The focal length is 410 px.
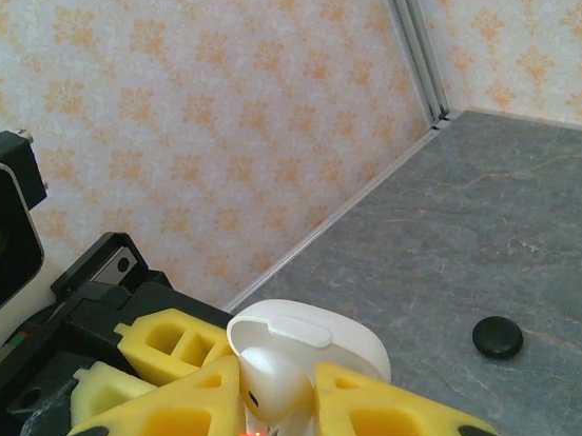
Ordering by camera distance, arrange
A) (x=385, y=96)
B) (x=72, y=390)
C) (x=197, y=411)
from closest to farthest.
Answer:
(x=197, y=411)
(x=72, y=390)
(x=385, y=96)

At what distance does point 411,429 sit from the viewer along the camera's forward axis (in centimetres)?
6.9

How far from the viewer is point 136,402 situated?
70 millimetres

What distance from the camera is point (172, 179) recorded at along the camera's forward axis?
0.671 m

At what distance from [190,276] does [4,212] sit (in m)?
0.669

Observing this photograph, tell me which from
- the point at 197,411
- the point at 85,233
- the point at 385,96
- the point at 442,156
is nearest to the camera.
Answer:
the point at 197,411

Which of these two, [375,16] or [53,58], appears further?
[375,16]

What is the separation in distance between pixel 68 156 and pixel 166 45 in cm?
21.4

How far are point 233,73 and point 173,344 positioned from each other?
23.32 inches

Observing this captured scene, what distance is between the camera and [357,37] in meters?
0.732

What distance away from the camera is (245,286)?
2.673 ft

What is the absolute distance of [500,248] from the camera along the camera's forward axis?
541 millimetres

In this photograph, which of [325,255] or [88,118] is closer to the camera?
[88,118]

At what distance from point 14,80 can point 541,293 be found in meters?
0.701

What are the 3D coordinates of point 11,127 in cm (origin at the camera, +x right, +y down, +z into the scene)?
(-37.7, -12.1, 54.4)

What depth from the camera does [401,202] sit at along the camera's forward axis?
69.5 centimetres

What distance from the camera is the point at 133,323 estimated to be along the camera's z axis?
5.04 inches

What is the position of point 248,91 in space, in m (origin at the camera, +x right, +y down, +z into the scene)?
(-0.070, -0.207, 0.676)

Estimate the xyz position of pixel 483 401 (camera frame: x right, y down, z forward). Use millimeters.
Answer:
(198, 189, 421)

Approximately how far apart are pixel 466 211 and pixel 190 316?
0.566 m

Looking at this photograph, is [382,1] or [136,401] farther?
[382,1]

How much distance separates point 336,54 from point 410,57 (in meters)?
0.161

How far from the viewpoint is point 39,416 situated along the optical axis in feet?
0.345
